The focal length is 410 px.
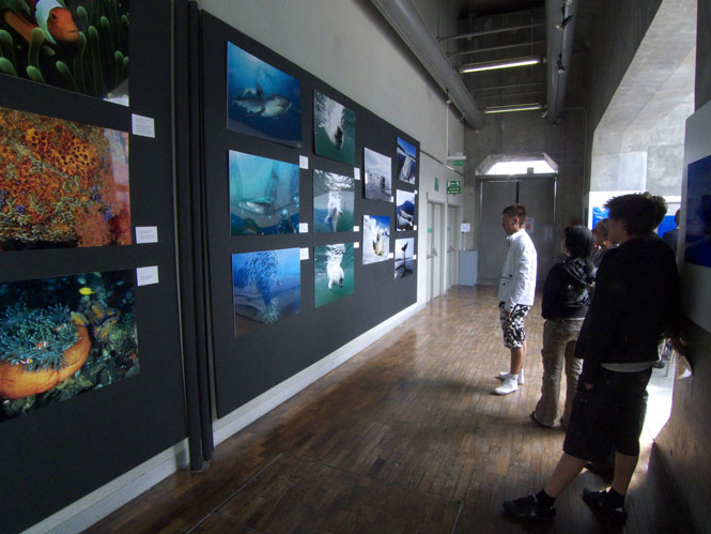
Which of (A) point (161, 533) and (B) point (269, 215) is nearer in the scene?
(A) point (161, 533)

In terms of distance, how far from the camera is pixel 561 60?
6.96 m

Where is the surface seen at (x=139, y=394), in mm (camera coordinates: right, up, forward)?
(-1260, -742, 2360)

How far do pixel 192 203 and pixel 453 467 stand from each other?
2.48 metres

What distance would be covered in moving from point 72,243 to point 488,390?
369cm

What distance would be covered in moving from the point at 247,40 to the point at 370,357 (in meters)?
3.66

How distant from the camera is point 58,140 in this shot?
1919 millimetres

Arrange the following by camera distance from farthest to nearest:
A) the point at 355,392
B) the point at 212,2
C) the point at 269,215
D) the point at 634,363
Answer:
the point at 355,392
the point at 269,215
the point at 212,2
the point at 634,363

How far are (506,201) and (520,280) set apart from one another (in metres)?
9.31

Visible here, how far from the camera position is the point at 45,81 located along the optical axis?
1865mm

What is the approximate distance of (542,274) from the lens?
1222cm

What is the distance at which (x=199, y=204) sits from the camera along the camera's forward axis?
270 centimetres

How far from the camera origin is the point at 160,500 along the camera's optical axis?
7.86 feet

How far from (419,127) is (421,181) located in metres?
0.98

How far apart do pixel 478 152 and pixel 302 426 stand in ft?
35.5

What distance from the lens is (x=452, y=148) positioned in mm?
10435

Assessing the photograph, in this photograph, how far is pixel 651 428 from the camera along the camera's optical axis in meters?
3.21

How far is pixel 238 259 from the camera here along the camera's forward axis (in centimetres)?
309

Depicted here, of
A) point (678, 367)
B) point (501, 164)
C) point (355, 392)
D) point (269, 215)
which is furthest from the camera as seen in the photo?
point (501, 164)

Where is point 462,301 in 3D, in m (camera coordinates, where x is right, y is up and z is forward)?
(2.40, -0.77, 9.13)

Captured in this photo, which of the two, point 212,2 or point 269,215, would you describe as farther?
point 269,215

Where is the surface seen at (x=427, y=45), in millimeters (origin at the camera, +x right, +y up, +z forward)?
(1074, 3316, 6140)

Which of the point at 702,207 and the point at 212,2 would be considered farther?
the point at 212,2
